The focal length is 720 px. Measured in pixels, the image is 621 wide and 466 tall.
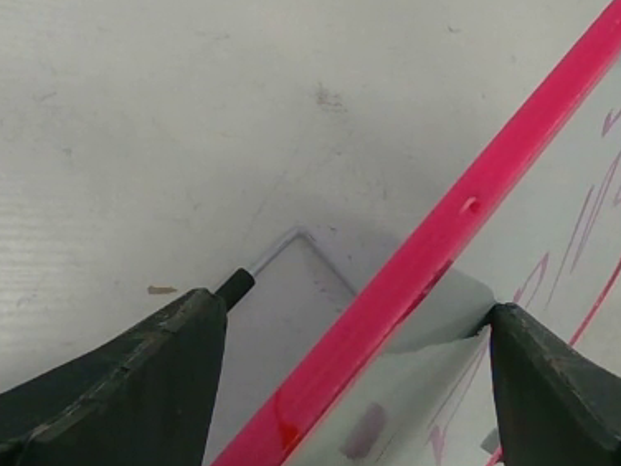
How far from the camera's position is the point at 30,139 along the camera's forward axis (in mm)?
300

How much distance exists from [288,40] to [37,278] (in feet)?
0.544

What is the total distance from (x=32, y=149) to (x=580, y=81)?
9.70 inches

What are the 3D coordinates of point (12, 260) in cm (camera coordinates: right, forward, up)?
(-11.5, 29.0, -1.1)

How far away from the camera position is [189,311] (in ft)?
0.436

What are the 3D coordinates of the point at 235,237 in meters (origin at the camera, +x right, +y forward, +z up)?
(-0.034, 0.334, -0.002)

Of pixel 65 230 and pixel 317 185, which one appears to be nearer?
pixel 65 230

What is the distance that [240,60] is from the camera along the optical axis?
34.9 centimetres

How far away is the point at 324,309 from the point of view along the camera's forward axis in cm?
34.9

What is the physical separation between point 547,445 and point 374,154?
296 millimetres

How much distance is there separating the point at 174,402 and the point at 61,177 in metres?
0.210

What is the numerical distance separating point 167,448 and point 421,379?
1.90 inches

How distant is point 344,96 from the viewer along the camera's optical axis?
1.226 ft

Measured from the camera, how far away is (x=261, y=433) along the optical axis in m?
0.089

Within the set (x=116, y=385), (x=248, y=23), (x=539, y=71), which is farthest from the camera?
(x=539, y=71)

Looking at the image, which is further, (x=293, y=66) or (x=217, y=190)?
(x=293, y=66)

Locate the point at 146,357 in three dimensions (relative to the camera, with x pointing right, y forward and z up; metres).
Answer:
(-0.024, 0.108, -0.018)

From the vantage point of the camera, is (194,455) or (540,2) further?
(540,2)

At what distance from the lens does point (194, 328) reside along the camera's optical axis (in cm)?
12.6

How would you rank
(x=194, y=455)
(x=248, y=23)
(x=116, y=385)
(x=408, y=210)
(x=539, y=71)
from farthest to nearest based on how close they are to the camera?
(x=539, y=71)
(x=408, y=210)
(x=248, y=23)
(x=194, y=455)
(x=116, y=385)

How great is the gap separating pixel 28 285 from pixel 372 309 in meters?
0.231

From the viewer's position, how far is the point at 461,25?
42.2cm

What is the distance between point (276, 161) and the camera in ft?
1.147
